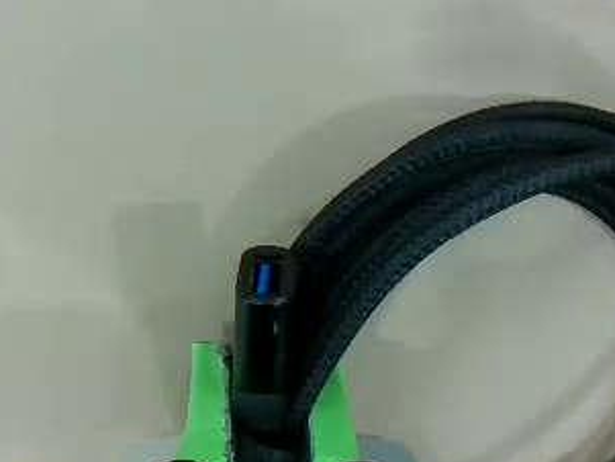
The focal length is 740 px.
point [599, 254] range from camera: 16.0 centimetres.
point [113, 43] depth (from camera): 14.2 centimetres.
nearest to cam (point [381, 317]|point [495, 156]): Point [495, 156].
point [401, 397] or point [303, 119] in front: Point [303, 119].
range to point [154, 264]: 16.0 centimetres.
